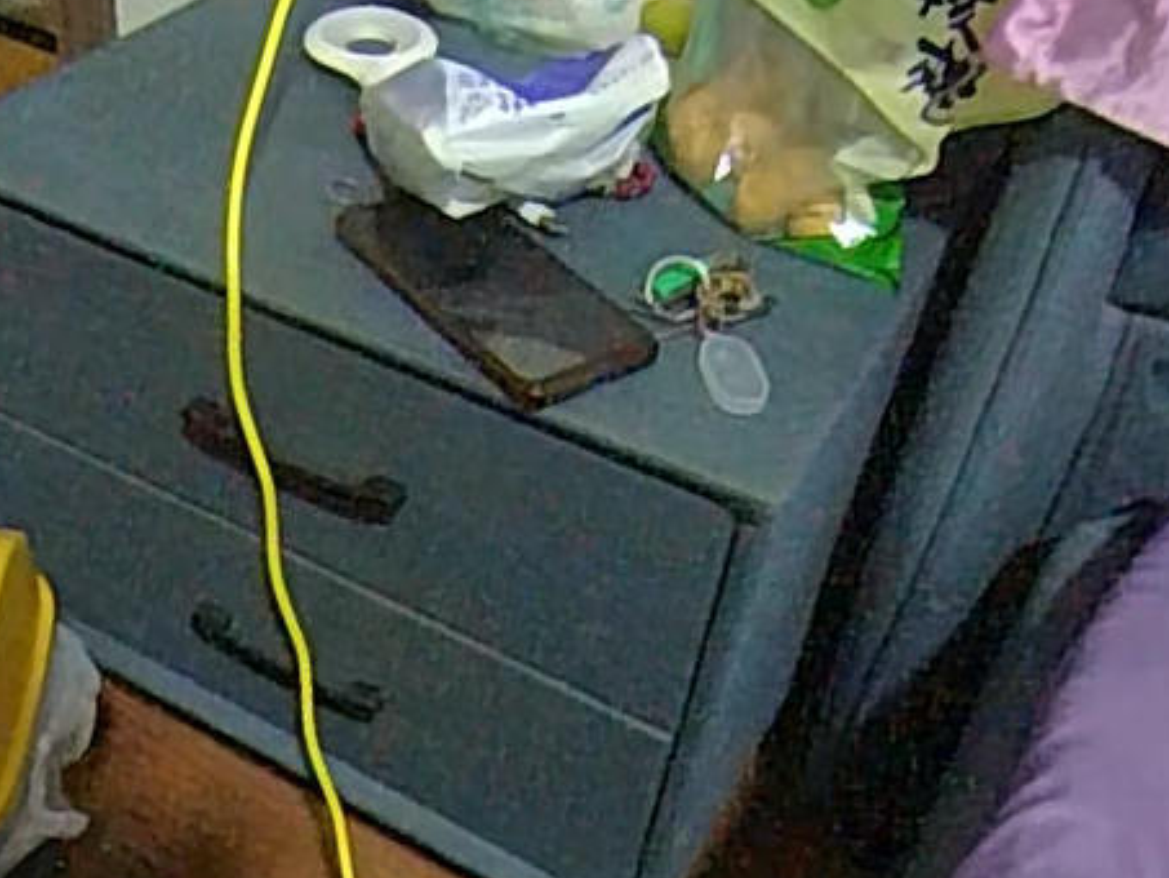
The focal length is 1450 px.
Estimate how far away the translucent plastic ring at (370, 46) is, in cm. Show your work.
Opposite edges: (301, 44), (438, 44)
True size ≈ 8.2 cm
Apparent size = 438 - 301 = 137 px
Depth = focal length × true size / apparent size = 1450 × 8.2 / 137 = 86.8 cm
